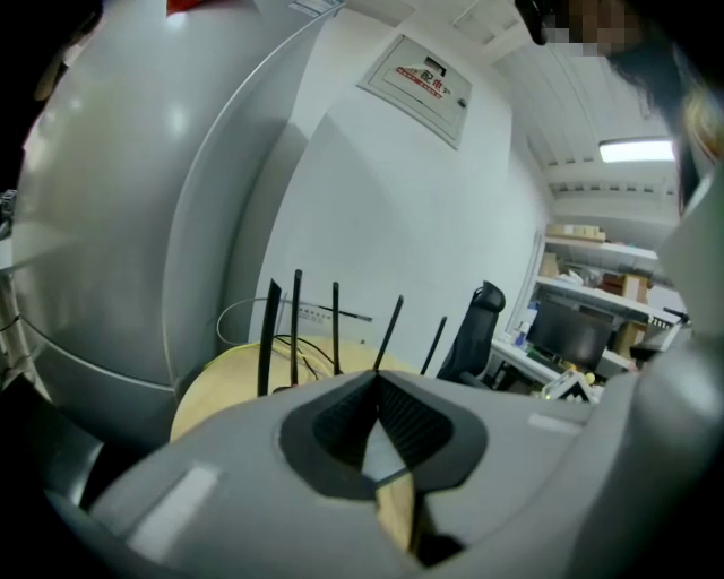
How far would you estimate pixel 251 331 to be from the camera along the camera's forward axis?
0.49 meters

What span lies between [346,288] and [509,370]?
167.0 centimetres

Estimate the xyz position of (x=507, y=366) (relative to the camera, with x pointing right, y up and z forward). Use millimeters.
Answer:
(1272, -718, 1186)

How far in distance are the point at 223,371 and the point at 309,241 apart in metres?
0.39

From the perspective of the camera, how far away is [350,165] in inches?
18.09

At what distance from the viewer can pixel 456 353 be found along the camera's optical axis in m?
0.84

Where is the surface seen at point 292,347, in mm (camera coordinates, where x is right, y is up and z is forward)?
(-110, -91, 237)

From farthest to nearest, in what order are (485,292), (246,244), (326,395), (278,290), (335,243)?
(485,292), (246,244), (335,243), (278,290), (326,395)

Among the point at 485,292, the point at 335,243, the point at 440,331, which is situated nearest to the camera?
the point at 440,331

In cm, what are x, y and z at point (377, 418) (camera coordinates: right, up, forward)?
(0.8, -8.9, 9.8)

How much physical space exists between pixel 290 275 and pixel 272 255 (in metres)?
0.08

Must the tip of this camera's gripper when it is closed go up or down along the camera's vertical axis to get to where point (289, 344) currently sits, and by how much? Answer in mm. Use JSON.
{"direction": "down", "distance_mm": 91}

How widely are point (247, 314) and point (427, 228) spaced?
78.6 centimetres

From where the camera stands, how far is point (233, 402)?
19.5 centimetres

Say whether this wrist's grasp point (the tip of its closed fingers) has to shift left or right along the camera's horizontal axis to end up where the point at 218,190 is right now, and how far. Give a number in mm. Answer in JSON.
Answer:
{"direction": "left", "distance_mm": 316}

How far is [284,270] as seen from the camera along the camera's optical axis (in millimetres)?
481

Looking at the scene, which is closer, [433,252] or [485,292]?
[433,252]

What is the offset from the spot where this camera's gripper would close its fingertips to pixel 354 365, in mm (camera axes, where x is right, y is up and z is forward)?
(-37, -157, 320)

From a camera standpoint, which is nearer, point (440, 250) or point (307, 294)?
point (307, 294)

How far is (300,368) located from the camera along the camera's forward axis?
0.34 meters

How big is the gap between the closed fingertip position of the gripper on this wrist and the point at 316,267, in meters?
0.44

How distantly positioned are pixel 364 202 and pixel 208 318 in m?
0.63

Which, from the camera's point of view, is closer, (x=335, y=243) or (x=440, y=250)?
(x=335, y=243)

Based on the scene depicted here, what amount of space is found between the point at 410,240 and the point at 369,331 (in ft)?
1.20

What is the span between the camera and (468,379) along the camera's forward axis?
0.64 m

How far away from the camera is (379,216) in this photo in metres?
0.53

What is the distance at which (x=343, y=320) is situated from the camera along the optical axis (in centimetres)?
55.3
